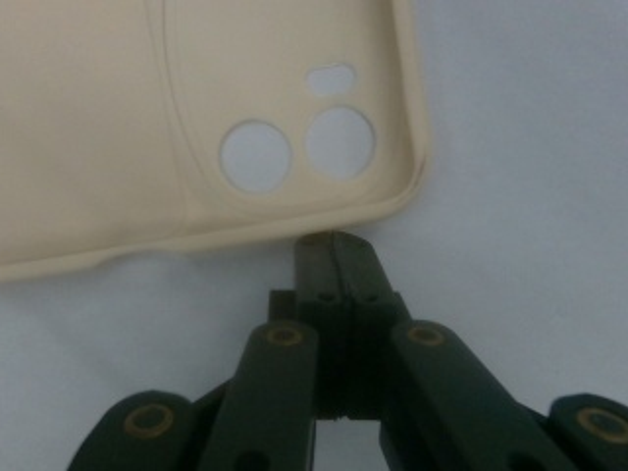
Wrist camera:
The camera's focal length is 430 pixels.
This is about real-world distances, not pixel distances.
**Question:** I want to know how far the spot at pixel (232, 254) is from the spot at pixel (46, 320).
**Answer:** 5.2 cm.

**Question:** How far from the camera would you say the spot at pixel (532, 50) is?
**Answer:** 10.6 cm.

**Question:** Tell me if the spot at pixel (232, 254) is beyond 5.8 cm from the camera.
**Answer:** Yes.

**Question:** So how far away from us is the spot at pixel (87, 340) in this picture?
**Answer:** 10.8 cm.

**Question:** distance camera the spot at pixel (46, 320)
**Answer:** 10.6 cm.

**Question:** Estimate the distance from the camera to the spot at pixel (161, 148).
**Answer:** 10.2 cm.

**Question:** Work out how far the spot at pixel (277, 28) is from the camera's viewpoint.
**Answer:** 10.1 cm.

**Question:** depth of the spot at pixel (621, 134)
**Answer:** 10.9 cm.

